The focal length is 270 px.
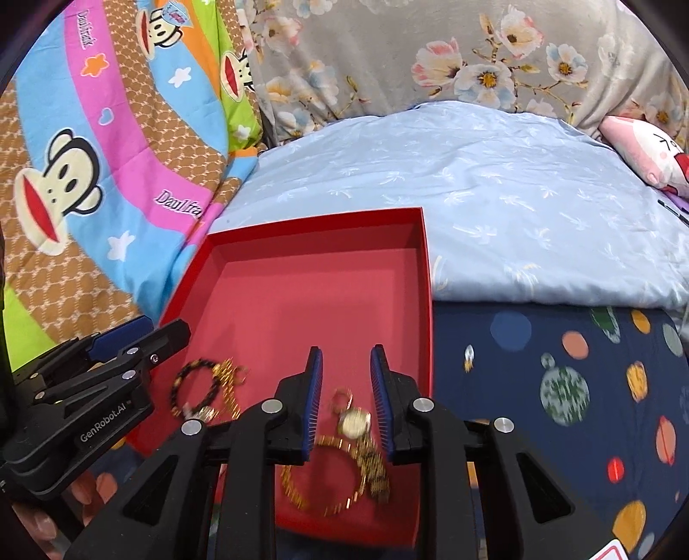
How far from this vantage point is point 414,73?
0.646 metres

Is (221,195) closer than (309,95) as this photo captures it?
Yes

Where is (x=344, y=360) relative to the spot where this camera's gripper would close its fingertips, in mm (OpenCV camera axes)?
(-3, 18, 73)

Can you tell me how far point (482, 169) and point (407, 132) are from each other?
0.359 meters

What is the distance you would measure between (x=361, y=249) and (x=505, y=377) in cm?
18.0

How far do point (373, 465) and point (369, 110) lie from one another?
1010 millimetres

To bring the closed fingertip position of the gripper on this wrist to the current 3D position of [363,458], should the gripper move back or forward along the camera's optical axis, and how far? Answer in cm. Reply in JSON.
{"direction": "forward", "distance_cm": 2.0}

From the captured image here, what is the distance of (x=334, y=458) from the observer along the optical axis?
0.511 feet

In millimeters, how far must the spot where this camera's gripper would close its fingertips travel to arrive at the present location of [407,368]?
75

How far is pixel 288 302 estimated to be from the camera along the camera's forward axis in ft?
0.818

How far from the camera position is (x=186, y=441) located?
0.057 m

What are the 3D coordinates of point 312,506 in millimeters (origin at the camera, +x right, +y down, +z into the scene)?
(-23, 145, 135)

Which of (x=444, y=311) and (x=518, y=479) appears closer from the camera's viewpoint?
(x=518, y=479)

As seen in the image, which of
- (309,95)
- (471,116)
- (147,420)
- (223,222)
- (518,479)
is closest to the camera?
(518,479)

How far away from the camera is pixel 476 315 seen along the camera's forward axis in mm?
225

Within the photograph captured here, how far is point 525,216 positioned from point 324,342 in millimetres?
284

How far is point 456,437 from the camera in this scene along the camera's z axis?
0.061m

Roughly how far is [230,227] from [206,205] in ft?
0.309

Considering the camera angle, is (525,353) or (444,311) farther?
(444,311)

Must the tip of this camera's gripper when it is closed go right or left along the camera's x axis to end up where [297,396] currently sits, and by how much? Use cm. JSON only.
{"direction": "left", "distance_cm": 1.8}

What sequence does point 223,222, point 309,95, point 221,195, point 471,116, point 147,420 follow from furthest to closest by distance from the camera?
point 309,95, point 471,116, point 221,195, point 223,222, point 147,420

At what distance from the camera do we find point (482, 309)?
22.7 centimetres

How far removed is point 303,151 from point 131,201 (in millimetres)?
476

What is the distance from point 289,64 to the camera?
0.679m

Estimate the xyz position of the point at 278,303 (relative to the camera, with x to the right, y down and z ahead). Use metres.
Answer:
(-0.065, 0.013, 0.251)

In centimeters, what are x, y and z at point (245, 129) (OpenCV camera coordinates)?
(-31.1, -49.6, 67.0)

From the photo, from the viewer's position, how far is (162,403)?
198 mm
